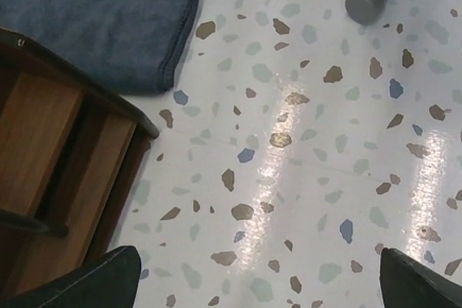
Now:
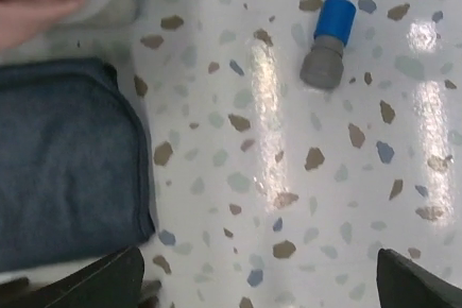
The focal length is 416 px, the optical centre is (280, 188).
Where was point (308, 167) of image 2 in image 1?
[326, 79]
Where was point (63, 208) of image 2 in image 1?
[101, 40]
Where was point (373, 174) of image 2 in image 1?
[379, 103]
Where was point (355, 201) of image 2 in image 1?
[357, 119]
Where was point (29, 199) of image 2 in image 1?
[74, 23]
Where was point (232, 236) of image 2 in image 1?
[239, 114]
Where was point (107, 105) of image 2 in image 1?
out of view
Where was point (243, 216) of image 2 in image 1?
[255, 101]
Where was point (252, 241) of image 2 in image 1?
[255, 124]
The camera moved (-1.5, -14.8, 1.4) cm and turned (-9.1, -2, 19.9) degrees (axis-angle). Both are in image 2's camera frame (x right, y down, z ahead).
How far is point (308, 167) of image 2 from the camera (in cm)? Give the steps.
Same point in image 1: (326, 79)
Lens distortion: small
Corrected for the turn = (326, 79) rotated by (9.1, 2, -19.9) degrees = (289, -7)
Disparity in y = -7 − 167 = -174 px
Pixels from centre = -7 − 188 = -195 px
Depth = (focal length × move down − pixels from centre × move ahead) ÷ disparity = (416 × (-14.8) − (-195) × 1.4) ÷ (-174) = (-6156.8 − (-273)) ÷ (-174) = -5883.8 ÷ (-174) = 33.8 cm
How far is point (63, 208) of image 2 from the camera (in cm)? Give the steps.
Same point in image 1: (101, 40)
Lens distortion: small
Corrected for the turn = (101, 40) rotated by (9.1, 2, -19.9) degrees = (55, 38)
Disparity in y = 38 − 208 = -170 px
Pixels from centre = 38 − 188 = -150 px
Depth = (focal length × move down − pixels from centre × move ahead) ÷ disparity = (416 × (-14.8) − (-150) × 1.4) ÷ (-170) = (-6156.8 − (-210)) ÷ (-170) = -5946.8 ÷ (-170) = 35.0 cm
